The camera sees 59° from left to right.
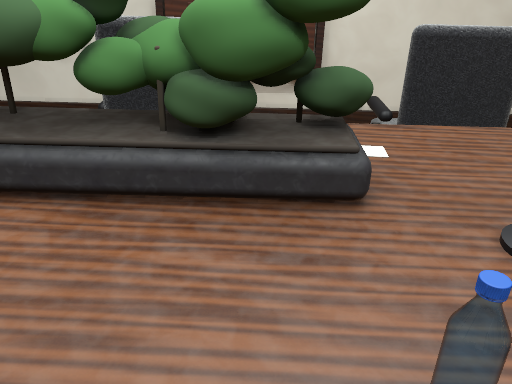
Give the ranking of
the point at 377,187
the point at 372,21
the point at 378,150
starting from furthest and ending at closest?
the point at 372,21
the point at 378,150
the point at 377,187

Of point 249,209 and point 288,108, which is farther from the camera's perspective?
point 288,108

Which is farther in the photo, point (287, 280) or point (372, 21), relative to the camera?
point (372, 21)

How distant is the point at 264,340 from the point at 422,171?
0.804 metres

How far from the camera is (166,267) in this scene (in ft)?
2.775

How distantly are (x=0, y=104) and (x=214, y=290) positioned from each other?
4.104 metres

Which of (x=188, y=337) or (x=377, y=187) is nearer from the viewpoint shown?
(x=188, y=337)

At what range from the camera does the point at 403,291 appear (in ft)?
2.625

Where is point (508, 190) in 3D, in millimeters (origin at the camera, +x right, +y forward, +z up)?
(658, 1186, 4)

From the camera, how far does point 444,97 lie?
200.8 centimetres

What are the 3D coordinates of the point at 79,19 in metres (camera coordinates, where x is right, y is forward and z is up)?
(-0.386, 0.997, 0.378)

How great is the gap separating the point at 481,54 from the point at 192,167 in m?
1.504

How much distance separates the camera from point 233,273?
0.835m

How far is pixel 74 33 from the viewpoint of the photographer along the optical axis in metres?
0.999

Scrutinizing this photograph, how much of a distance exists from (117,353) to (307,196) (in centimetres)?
57.4

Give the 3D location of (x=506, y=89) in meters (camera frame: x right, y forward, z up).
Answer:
(1.095, 1.990, 0.448)

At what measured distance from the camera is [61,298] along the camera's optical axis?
0.760 meters

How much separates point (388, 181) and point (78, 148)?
78.6cm

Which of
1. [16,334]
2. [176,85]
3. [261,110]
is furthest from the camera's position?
[261,110]

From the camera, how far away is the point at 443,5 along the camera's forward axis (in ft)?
12.263

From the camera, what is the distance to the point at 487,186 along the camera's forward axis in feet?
3.954

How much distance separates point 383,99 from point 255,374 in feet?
12.467

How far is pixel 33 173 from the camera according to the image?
1.050m
